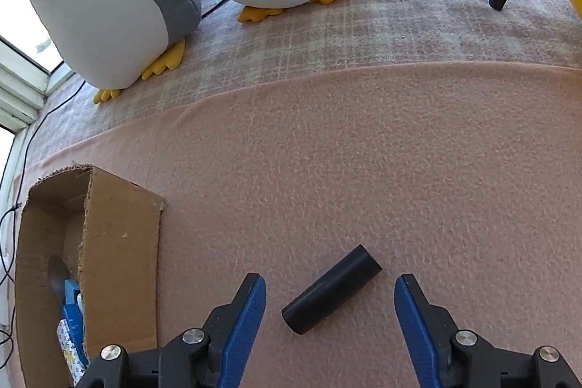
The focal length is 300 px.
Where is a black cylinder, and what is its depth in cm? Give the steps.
Location: (344, 280)
Edges: (319, 277), (342, 305)
Apparent span = √((342 − 319)² + (305 − 277)²) = 36 px
Physical span ≈ 1.7 cm
Distance from the camera = focal length × physical span ÷ apparent span = 300 × 1.7 ÷ 36 = 14.2 cm
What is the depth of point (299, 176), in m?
0.17
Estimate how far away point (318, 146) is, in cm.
16.9
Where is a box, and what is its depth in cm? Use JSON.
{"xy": [103, 229], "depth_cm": 13.0}
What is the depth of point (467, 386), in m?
0.06
